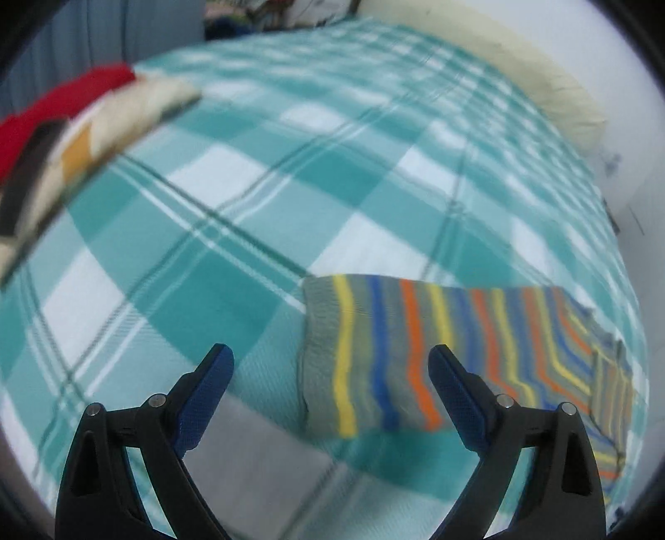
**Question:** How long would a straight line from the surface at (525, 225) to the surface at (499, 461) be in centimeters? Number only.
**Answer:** 35.2

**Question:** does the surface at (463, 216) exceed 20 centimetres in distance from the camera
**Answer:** yes

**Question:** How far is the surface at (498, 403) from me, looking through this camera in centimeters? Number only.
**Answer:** 6.2

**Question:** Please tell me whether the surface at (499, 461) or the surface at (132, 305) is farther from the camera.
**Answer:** surface at (132, 305)

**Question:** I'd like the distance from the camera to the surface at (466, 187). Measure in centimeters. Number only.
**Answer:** 27.6

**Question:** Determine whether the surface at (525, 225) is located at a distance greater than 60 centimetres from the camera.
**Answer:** no

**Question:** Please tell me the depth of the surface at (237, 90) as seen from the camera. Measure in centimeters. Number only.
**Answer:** 31.1

